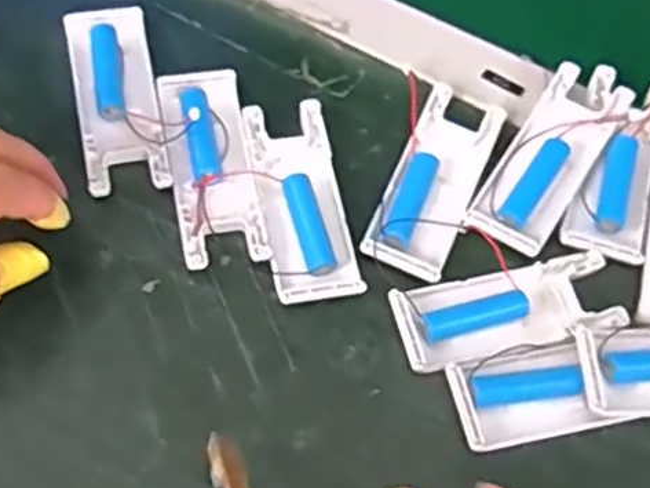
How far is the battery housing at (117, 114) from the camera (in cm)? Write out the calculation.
Endpoints: (79, 12), (108, 196)
True size ≈ 9.2 cm
Size in pixels = √((108 − 79)² + (196 − 12)²) = 186 px
Focal length ≈ 820 px
Depth = focal length × true size ÷ size in pixels = 820 × 9.2 ÷ 186 = 40.6 cm
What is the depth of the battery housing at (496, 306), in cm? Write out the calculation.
Endpoints: (390, 307), (605, 264)
True size ≈ 10.0 cm
Size in pixels = √((605 − 390)² + (307 − 264)²) = 219 px
Depth = focal length × true size ÷ size in pixels = 820 × 10.0 ÷ 219 = 37.4 cm
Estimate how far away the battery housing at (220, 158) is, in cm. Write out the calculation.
Endpoints: (173, 74), (204, 269)
True size ≈ 9.4 cm
Size in pixels = √((204 − 173)² + (269 − 74)²) = 197 px
Depth = focal length × true size ÷ size in pixels = 820 × 9.4 ÷ 197 = 39.1 cm
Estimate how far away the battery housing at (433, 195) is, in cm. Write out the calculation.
Endpoints: (494, 106), (416, 278)
True size ≈ 9.3 cm
Size in pixels = √((494 − 416)² + (278 − 106)²) = 189 px
Depth = focal length × true size ÷ size in pixels = 820 × 9.3 ÷ 189 = 40.3 cm
